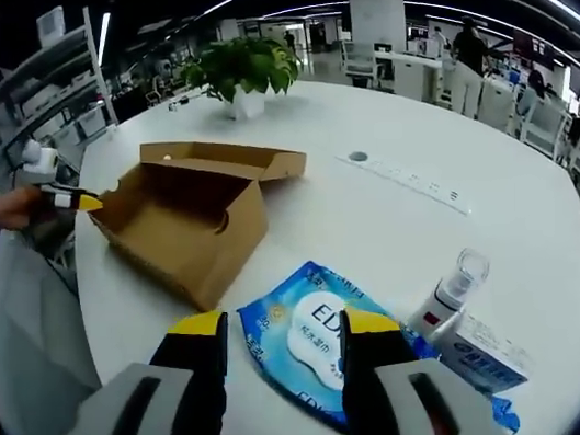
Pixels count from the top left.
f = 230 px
Please give distance of the spot at (285, 208) from the spot at (443, 239). Report lengths in centimetres. Digits only.
=> 24.9
Please give distance of the spot at (282, 27) from the spot at (459, 209). Report lengths in centimetres. Digits only.
=> 655.4
Please give distance of the spot at (406, 320) from the spot at (332, 336). Report lengths in centimetres. Digits only.
=> 9.7
distance from camera to the spot at (406, 320)? Report lengths in centimetres. Digits only.
=> 21.3
depth from camera for the spot at (332, 336)
Report lengths in centimetres. Digits only.
=> 18.0
Relative to the spot at (285, 208), how far back does the spot at (282, 27) sit? Report lengths in centimetres. Digits only.
=> 420.0
Give me the range from the camera to the spot at (321, 78). Report lengths in centimetres. Digits only.
=> 377.2
What's the depth to the spot at (459, 209)? Report lengths in centimetres. Digits only.
=> 31.3
